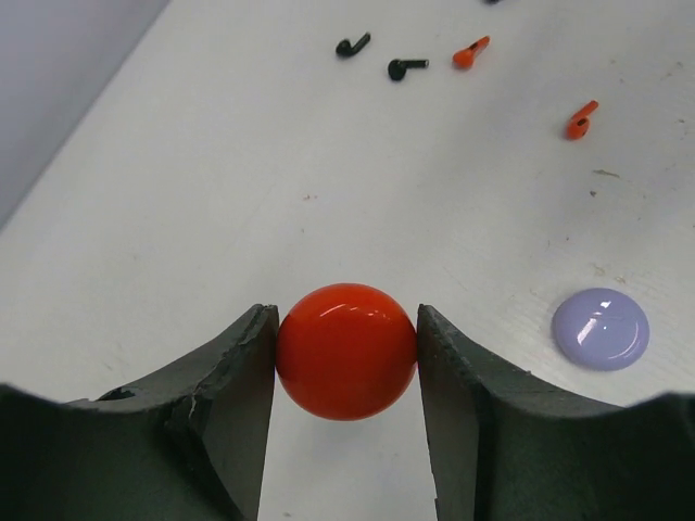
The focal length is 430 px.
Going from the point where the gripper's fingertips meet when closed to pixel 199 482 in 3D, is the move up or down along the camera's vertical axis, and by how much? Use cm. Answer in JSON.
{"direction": "down", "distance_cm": 2.1}

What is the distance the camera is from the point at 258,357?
0.387 ft

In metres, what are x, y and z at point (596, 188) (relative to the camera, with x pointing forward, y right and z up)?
(0.284, 0.167, 0.051)

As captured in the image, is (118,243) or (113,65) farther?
(113,65)

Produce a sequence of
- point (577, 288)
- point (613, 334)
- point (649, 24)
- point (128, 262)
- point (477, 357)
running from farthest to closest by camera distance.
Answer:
point (128, 262), point (649, 24), point (577, 288), point (613, 334), point (477, 357)

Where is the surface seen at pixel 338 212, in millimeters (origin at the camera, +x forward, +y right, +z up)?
(338, -8, 42)

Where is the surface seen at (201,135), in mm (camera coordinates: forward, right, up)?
(402, -139, 123)

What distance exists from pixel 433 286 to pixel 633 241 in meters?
0.13

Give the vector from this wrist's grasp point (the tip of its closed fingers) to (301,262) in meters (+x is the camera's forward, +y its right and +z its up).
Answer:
(0.189, -0.037, 0.020)

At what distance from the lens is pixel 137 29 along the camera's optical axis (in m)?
0.48

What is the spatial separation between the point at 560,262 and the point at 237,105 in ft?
1.01

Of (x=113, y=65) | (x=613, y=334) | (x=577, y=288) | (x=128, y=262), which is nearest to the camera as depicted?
(x=613, y=334)

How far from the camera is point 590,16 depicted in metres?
0.31

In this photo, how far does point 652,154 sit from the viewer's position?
278 millimetres

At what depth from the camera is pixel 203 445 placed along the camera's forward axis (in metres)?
0.08

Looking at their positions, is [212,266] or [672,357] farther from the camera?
[212,266]

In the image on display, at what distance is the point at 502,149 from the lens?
1.015 feet

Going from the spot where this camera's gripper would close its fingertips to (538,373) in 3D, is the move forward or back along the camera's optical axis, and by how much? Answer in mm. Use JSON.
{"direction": "forward", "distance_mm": 119}

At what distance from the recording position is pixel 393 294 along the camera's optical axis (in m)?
0.31

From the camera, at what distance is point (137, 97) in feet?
1.45

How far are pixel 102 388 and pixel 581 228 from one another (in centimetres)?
40.2

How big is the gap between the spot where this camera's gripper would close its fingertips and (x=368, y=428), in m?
0.17

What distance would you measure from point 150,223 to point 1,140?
0.653ft

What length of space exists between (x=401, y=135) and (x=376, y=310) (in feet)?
0.77

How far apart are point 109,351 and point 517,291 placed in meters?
0.34

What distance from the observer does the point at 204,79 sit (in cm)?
41.8

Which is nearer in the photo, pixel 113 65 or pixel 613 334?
pixel 613 334
